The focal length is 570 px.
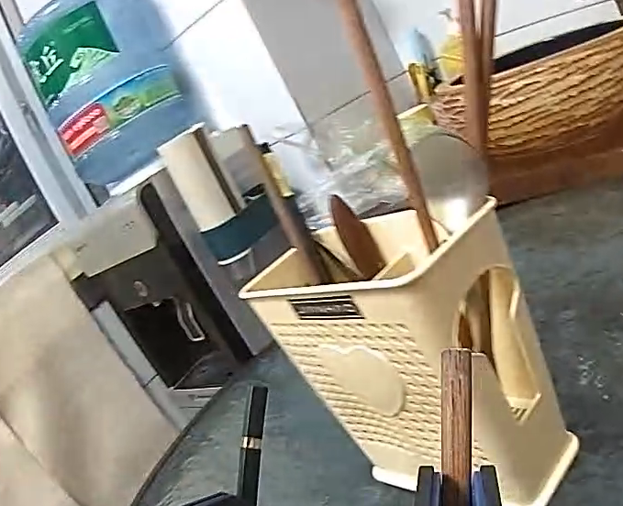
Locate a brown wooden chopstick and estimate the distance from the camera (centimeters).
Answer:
[457, 441], 12.5 centimeters

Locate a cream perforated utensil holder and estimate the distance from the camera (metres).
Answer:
(415, 369), 0.243 metres

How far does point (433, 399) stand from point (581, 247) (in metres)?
0.322

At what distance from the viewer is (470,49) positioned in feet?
0.756

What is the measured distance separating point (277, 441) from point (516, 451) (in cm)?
27.1

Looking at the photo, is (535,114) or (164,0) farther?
(164,0)

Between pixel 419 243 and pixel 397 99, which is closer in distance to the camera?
pixel 419 243

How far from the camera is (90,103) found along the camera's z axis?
0.961 meters

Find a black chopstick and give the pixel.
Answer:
(250, 441)

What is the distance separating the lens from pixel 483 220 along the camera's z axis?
231 mm

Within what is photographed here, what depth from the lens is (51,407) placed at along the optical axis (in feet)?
3.442

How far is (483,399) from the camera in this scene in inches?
9.19

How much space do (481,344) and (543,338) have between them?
183mm

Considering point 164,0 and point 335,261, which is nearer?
point 335,261

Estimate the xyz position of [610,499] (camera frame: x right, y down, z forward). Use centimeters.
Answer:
(14.8, 12.4, 23.6)

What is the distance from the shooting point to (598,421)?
28.9 centimetres

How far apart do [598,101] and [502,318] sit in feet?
2.021

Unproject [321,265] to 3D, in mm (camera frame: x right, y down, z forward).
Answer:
(6, 7, 340)

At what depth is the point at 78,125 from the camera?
3.210 ft

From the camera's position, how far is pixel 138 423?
46.22 inches
